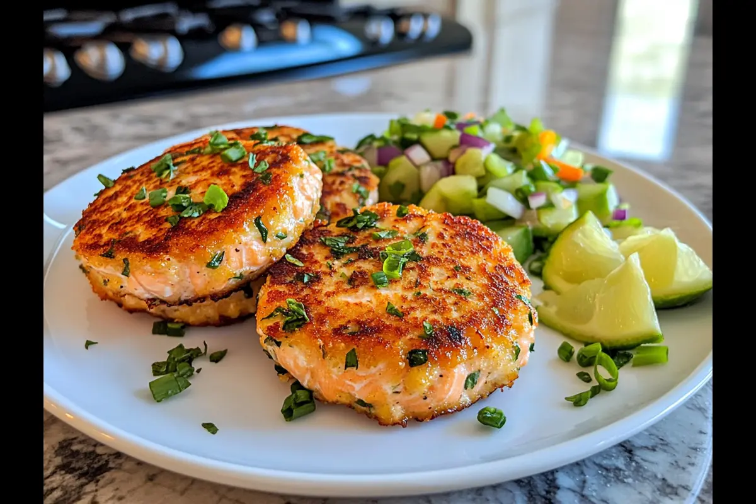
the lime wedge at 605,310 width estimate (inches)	1
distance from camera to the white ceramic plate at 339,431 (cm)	28
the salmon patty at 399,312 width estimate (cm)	8
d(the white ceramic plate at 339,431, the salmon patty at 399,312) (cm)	4
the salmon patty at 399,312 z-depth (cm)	29
